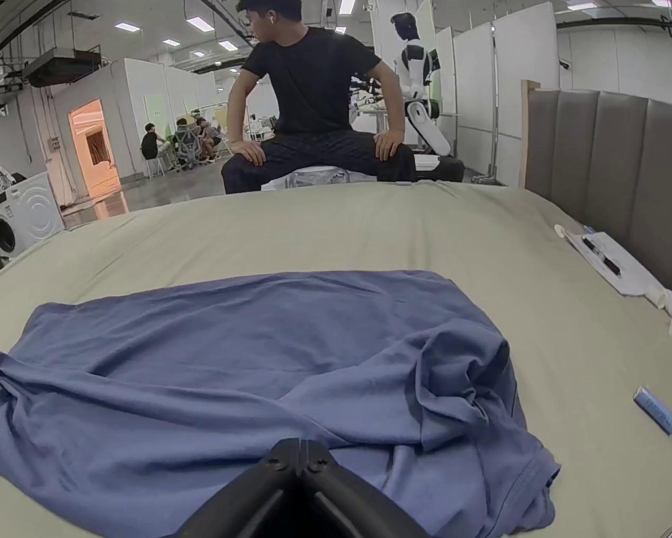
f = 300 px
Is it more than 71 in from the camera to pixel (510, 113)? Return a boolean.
true
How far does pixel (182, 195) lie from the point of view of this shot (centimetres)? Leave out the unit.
371.3
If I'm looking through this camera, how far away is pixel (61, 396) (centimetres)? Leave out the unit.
20.2
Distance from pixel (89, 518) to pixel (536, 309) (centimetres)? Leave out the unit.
48.8
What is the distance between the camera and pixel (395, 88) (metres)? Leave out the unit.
1.105
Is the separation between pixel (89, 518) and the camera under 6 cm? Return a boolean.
false
